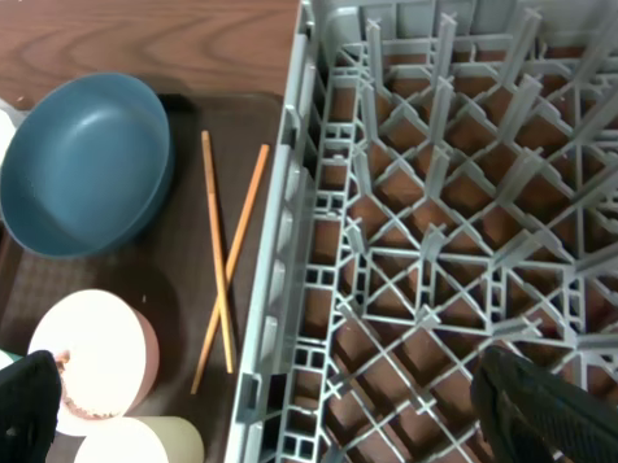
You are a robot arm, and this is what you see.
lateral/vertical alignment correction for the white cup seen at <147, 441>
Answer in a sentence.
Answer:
Shift 7.7 cm left and 17.9 cm down.
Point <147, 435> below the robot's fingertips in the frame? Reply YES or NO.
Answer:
YES.
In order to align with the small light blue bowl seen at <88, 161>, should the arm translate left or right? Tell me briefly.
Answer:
Left for the small light blue bowl seen at <88, 161>.
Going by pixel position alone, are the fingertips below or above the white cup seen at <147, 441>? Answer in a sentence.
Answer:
In the shot, the fingertips are above the white cup seen at <147, 441>.
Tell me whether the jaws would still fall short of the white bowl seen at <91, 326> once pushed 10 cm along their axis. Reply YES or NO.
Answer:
YES
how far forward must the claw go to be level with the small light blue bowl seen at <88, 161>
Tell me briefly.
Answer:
Still 39.1 cm.
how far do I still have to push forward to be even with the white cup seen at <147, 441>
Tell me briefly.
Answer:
Approx. 12.9 cm.
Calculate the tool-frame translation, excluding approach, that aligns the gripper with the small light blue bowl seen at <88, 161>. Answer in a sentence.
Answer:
The sideways and vertical offset from the gripper's axis to the small light blue bowl seen at <88, 161> is 19.5 cm left and 5.4 cm down.
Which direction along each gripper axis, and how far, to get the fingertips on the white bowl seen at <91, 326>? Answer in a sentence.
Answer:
In the end effector's own frame, reaching the white bowl seen at <91, 326> takes a move of 16.3 cm left, 17.9 cm down and 25.6 cm forward.
